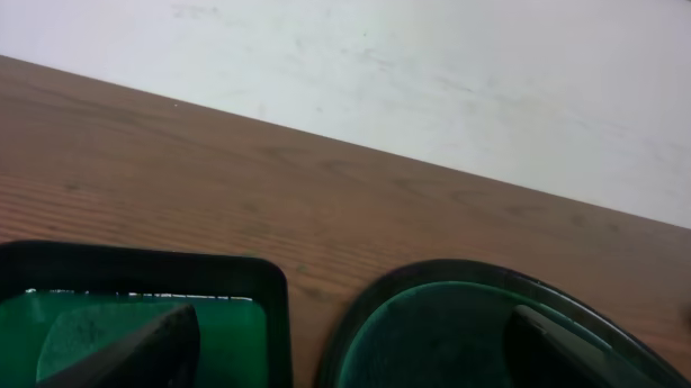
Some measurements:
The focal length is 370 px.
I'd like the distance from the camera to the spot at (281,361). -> 9.3 in
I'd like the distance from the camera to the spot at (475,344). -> 12.4 in
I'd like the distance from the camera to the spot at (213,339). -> 10.1 in
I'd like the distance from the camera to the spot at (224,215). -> 14.7 in
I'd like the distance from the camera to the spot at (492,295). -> 14.8 in
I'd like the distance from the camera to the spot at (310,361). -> 10.5 in
